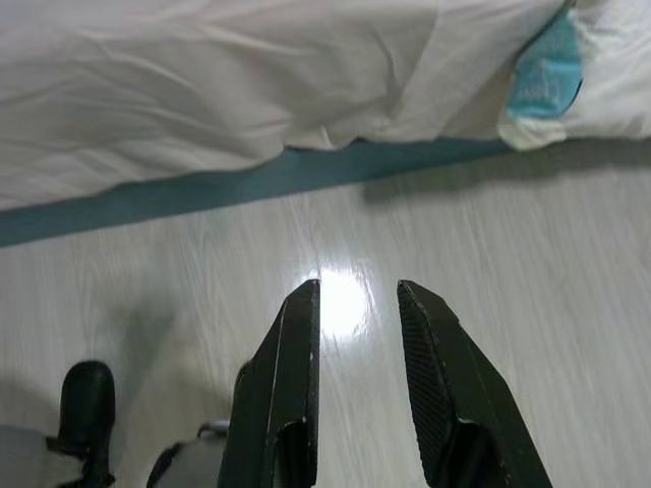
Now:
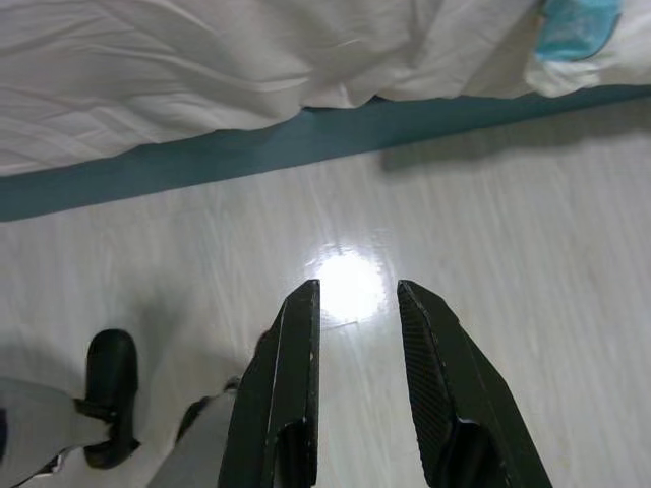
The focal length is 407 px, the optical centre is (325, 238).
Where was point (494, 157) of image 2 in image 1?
[474, 189]
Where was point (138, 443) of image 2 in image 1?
[113, 479]
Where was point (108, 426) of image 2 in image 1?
[82, 463]
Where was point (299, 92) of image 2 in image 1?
[281, 134]
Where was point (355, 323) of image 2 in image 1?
[336, 354]
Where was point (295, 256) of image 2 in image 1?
[277, 286]
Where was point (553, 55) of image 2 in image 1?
[523, 112]
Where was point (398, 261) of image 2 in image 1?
[379, 291]
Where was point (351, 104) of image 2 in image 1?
[333, 145]
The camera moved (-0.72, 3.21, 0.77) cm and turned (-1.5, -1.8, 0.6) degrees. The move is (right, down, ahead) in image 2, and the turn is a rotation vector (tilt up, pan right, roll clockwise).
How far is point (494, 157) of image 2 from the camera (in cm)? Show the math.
Match in image 1: (474, 189)
Lens distortion: small
Corrected for the turn = (474, 189) rotated by (1.5, 1.8, -0.6) degrees = (489, 176)
Parallax in y = 176 - 157 = 19 px
Pixels from centre = 176 - 238 = -62 px
Depth = (focal length · move down - pixels from centre · move ahead) / parallax = (407 · 3.21 - (-62) · 0.77) / 19 = (1306.47 - (-47.74)) / 19 = 1354.21 / 19 = 71.3 cm
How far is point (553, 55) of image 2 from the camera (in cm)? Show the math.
Match in image 1: (523, 112)
Lens distortion: small
Corrected for the turn = (523, 112) rotated by (1.5, 1.8, -0.6) degrees = (539, 96)
Parallax in y = 96 - 55 = 41 px
Pixels from centre = 96 - 238 = -142 px
Depth = (focal length · move down - pixels from centre · move ahead) / parallax = (407 · 3.21 - (-142) · 0.77) / 41 = (1306.47 - (-109.34)) / 41 = 1415.81 / 41 = 34.5 cm
